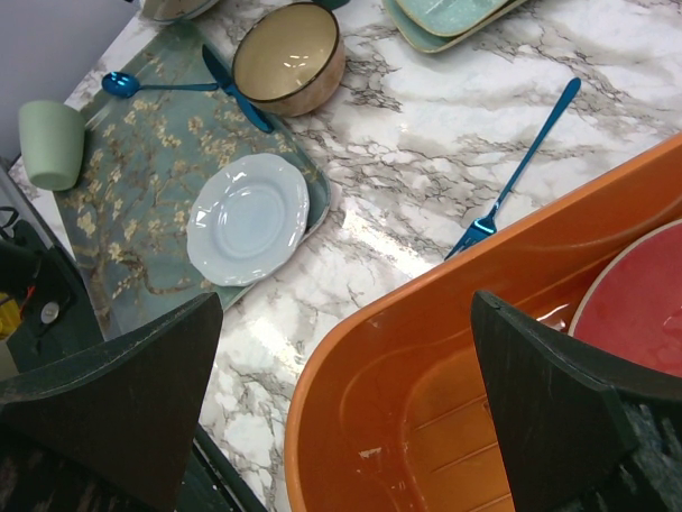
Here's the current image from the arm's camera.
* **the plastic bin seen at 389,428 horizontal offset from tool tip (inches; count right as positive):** 1.0
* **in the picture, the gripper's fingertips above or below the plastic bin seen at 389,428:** above
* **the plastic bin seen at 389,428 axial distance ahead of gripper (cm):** 2.0
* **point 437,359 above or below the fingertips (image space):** below
